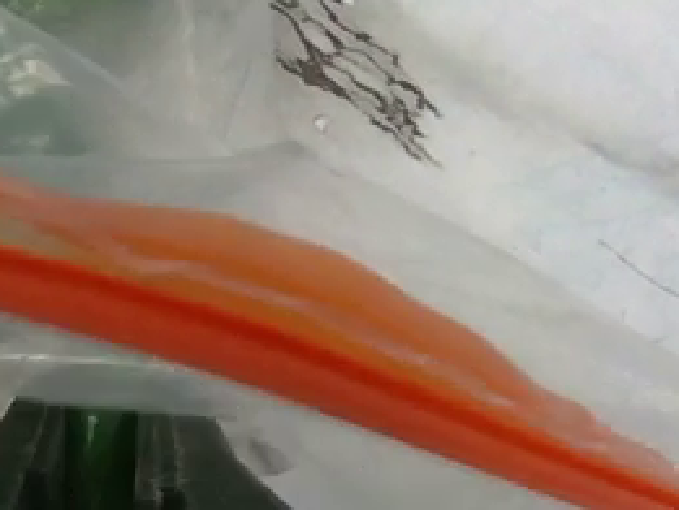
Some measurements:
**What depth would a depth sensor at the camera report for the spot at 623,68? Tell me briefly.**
Around 7.8 inches.

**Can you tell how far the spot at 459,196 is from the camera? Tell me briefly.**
I'd say 7.3 inches.

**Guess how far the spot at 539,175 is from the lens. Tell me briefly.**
Looks like 7.4 inches.

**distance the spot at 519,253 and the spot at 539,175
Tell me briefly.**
My estimate is 0.6 inches.

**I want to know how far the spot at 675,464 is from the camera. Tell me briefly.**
Roughly 6.8 inches from the viewpoint.

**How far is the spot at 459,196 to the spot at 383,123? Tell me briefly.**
Looks like 0.7 inches.

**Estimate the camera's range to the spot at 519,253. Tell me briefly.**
I'd say 7.2 inches.

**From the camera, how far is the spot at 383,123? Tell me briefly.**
Estimated at 7.4 inches.

